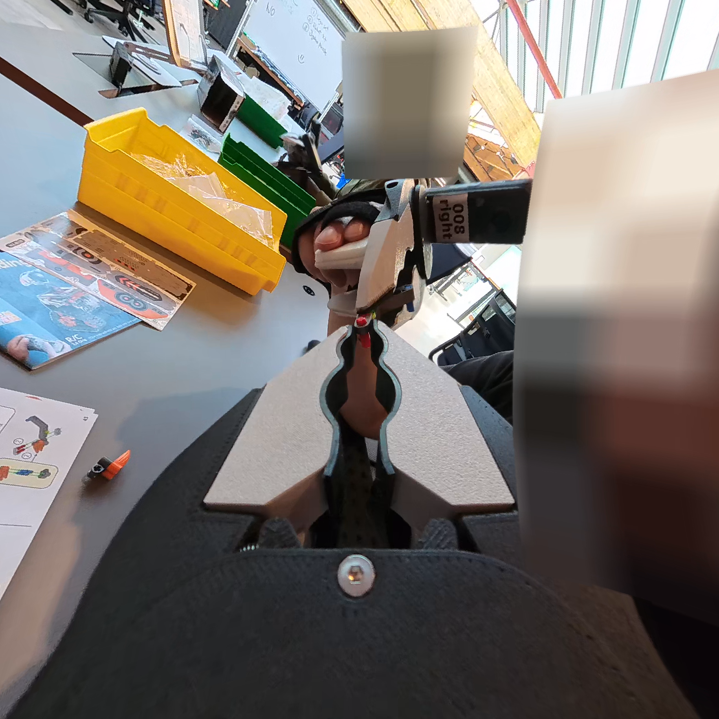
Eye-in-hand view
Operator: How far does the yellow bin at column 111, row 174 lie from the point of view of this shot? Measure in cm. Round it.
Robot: It's 42 centimeters away.
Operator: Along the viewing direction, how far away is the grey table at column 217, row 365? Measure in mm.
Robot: 417 millimeters.
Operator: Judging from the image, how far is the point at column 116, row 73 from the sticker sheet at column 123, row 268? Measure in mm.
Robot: 738 millimeters
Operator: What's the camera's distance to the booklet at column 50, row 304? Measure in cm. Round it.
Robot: 32 centimeters, roughly.
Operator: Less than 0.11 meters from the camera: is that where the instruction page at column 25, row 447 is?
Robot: No.
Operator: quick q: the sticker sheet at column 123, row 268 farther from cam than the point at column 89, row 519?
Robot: Yes.
